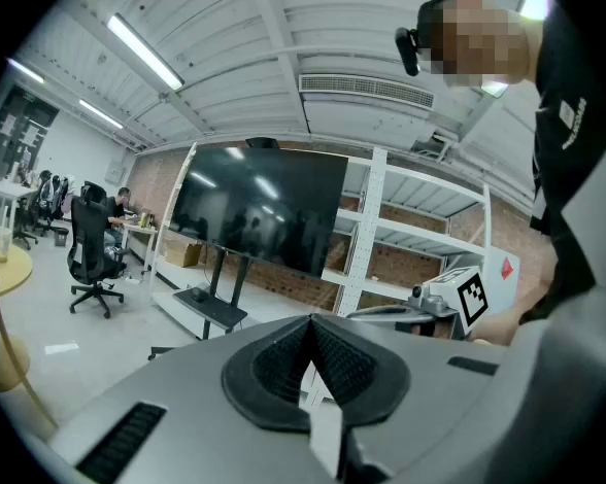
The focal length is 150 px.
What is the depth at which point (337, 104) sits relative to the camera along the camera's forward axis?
1215 mm

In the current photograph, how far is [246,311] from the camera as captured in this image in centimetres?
102.7

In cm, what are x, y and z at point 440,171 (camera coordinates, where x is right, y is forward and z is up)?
(162.9, 138.0, 85.2)

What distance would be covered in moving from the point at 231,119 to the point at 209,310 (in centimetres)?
277.1

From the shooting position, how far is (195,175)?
102.0 centimetres

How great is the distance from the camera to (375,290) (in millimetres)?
876

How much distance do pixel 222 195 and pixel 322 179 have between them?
2.120ft

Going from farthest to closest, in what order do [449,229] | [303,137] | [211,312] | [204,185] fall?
[303,137] → [449,229] → [204,185] → [211,312]

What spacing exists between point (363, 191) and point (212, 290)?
155.0cm

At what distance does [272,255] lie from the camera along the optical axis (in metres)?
0.822

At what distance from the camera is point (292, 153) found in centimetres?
87.8

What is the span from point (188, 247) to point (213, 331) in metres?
0.869

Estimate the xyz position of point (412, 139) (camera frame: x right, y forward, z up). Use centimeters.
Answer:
(116.6, 127.1, 111.0)

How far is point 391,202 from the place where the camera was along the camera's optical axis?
57.35 inches

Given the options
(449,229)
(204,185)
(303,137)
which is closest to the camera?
(204,185)

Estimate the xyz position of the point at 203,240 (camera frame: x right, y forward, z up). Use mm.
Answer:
(-652, 926, 11)

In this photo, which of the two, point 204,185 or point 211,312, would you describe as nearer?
point 211,312

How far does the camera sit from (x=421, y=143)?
1.318 meters

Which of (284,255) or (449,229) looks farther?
(449,229)

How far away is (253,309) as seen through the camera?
1086 millimetres

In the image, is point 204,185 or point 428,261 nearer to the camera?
point 204,185

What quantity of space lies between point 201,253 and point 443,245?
8.881 ft

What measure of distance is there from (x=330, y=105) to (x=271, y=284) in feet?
6.580
